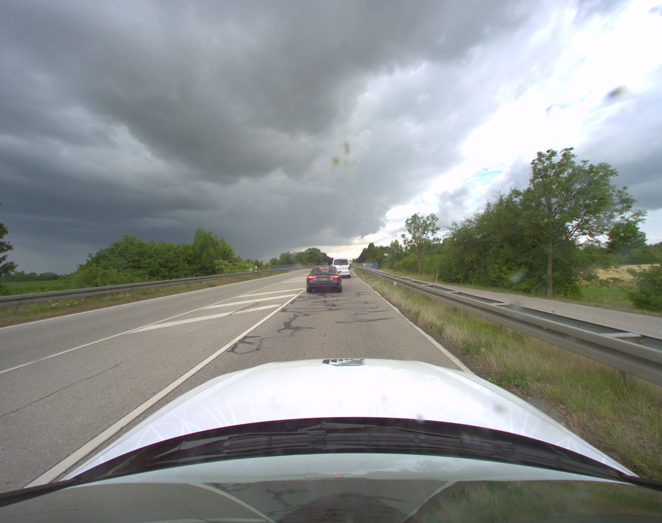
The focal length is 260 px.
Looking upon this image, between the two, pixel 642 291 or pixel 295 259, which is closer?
pixel 642 291

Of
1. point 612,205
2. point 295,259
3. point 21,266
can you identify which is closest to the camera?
point 612,205

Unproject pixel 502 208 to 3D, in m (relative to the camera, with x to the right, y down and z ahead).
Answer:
(8.58, -2.62, 12.48)

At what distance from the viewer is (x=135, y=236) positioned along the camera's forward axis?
24806 mm

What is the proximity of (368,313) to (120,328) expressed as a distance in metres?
6.38

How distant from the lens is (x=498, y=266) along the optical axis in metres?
13.2

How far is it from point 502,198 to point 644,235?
65.2m

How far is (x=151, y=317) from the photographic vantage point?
26.0ft

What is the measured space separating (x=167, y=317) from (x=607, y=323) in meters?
11.4

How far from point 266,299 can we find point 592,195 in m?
12.7

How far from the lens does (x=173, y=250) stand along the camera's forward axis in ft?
77.3

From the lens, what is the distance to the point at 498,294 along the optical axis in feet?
36.1

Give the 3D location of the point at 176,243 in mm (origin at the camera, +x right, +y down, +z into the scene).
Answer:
(-15171, -1758, 25793)

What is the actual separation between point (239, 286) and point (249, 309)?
1018 centimetres

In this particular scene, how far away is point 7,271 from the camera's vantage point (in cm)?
1531

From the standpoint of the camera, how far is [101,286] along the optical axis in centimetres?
1286

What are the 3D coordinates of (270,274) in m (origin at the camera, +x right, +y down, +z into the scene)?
(-7.75, 1.73, 33.56)

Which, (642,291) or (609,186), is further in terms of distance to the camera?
(609,186)

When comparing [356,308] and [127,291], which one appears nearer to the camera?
[356,308]

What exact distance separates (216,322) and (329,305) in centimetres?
386

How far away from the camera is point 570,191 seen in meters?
9.48

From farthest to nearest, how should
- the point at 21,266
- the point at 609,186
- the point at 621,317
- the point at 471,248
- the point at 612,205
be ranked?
the point at 21,266
the point at 471,248
the point at 609,186
the point at 612,205
the point at 621,317

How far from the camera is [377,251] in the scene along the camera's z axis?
78.5m
